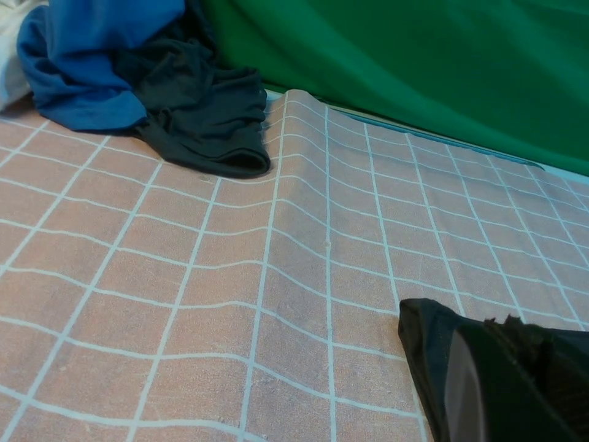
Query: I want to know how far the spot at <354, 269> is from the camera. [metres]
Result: 0.397
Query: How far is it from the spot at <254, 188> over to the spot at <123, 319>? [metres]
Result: 0.178
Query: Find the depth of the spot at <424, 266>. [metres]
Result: 0.424
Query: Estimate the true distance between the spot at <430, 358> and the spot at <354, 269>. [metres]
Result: 0.095
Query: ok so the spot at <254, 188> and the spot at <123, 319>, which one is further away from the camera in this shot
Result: spot at <254, 188>
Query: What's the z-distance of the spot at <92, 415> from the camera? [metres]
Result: 0.249
